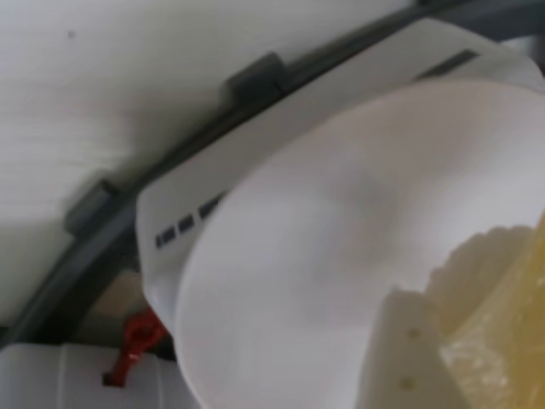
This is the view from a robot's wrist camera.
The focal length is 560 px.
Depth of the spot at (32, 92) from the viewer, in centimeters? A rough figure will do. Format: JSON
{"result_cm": 17}
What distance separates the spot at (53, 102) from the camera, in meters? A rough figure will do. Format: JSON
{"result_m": 0.18}
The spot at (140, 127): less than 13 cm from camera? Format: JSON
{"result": false}
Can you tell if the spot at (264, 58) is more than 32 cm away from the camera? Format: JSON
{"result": false}
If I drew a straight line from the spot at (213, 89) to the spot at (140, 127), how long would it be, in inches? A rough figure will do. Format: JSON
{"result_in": 1}
